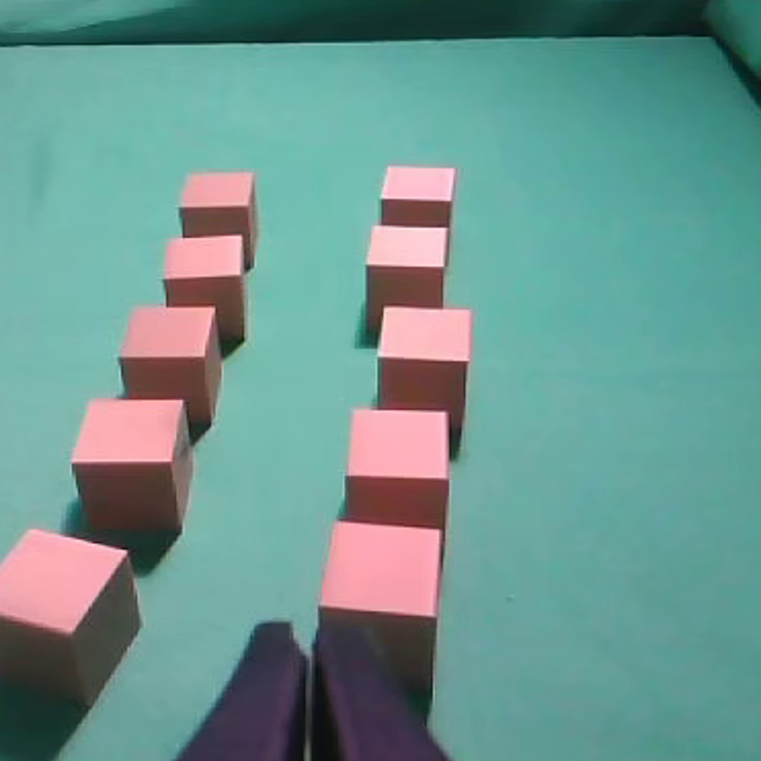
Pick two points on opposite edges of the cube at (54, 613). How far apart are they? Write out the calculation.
True span ≈ 3.9 cm
Edges: (33, 687), (77, 539)
Apparent span = √((77 - 33)² + (687 - 539)²) = 154 px
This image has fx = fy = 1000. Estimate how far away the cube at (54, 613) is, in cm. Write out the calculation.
Depth = focal length · true span / apparent span = 1000 · 3.9 / 154 = 25.3 cm
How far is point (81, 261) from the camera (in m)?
0.443
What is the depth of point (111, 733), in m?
0.256
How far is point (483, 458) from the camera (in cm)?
33.4
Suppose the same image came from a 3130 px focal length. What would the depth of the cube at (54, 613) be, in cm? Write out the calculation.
Depth = focal length · true span / apparent span = 3130 · 3.9 / 154 = 79.3 cm
